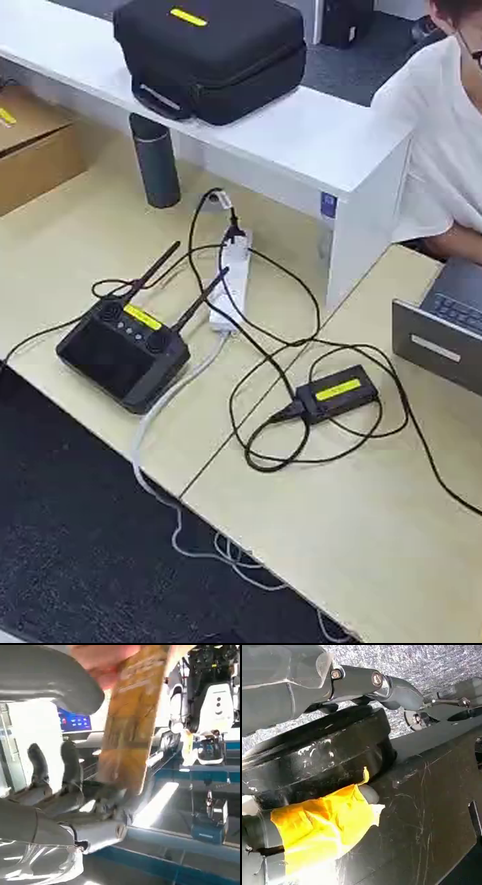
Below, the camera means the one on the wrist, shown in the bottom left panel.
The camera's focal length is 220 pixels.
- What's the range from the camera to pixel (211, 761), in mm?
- 1882 mm
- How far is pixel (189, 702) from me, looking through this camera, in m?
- 1.790 m
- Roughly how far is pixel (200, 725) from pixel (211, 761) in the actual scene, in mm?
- 356 mm
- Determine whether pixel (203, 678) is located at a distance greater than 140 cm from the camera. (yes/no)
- yes
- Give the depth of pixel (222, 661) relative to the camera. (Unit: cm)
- 166.1 cm
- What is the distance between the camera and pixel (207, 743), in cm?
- 190.0 cm
